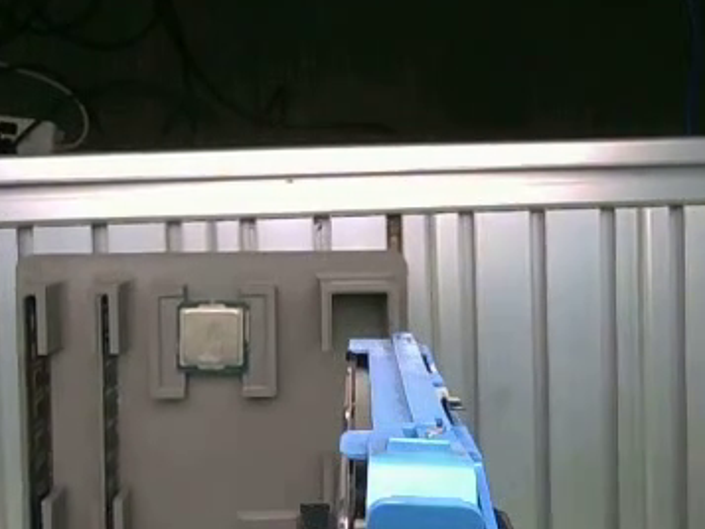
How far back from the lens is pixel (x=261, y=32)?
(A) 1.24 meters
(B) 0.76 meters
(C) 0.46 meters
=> A
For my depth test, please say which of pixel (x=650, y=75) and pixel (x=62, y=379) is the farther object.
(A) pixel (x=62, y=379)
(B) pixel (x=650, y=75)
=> B
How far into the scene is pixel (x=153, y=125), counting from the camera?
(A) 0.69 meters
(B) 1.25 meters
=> B
